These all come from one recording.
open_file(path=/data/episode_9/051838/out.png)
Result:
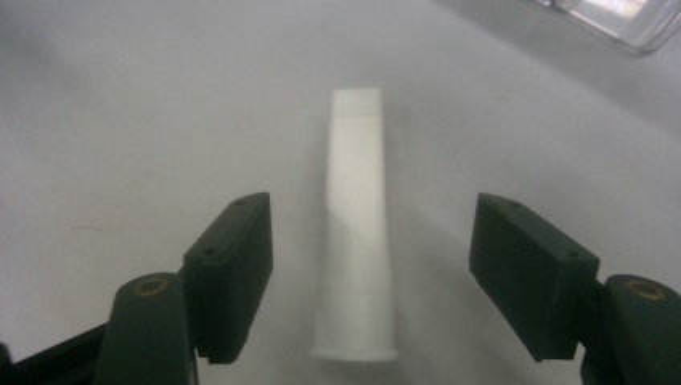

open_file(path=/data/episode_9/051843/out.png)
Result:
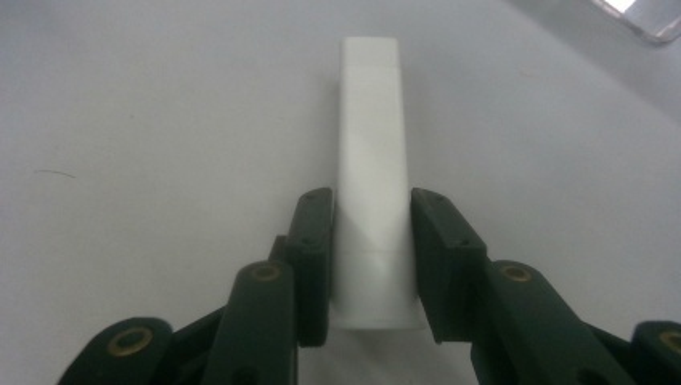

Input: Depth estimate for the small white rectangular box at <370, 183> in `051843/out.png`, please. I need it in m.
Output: Maybe 0.082 m.
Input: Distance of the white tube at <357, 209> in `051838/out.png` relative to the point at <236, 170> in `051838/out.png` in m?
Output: I get 0.060 m.
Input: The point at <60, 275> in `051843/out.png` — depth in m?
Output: About 0.114 m.
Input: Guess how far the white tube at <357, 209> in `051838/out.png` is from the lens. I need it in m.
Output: 0.110 m, roughly.
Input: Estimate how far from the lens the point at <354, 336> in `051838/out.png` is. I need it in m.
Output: Maybe 0.096 m.
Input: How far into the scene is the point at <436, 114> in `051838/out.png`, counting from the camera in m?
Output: Close to 0.141 m.
